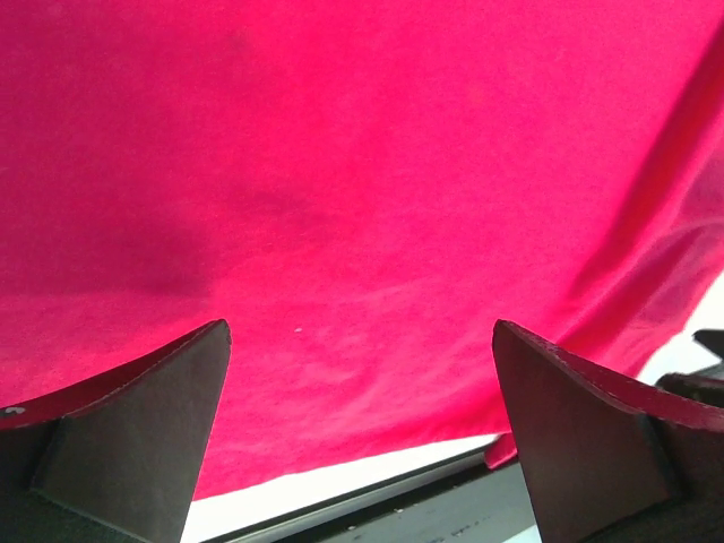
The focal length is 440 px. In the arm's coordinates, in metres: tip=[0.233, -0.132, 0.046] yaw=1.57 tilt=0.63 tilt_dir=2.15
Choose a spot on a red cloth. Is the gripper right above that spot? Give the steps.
Red cloth: pixel (360, 181)
Where the gripper would land: (310, 282)
Error right in the image: about 0.023 m
Error up in the image: about 0.037 m
Image right, in the arm's axes = (cos(yaw), sin(yaw)) = (cos(1.57), sin(1.57)) = (0.001, 1.000)
Image up, in the arm's axes = (-sin(yaw), cos(yaw)) = (-1.000, 0.001)
Move = error right * image right + error up * image up = 0.023 * (0.001, 1.000) + 0.037 * (-1.000, 0.001) = (-0.037, 0.023) m
Target = tip + move = (0.233, -0.132) + (-0.037, 0.023) = (0.196, -0.109) m
Distance to move = sqrt((-0.037)^2 + 0.023^2) = 0.044 m
Lined up (within 0.02 m)? 0.044 >= 0.02, so no
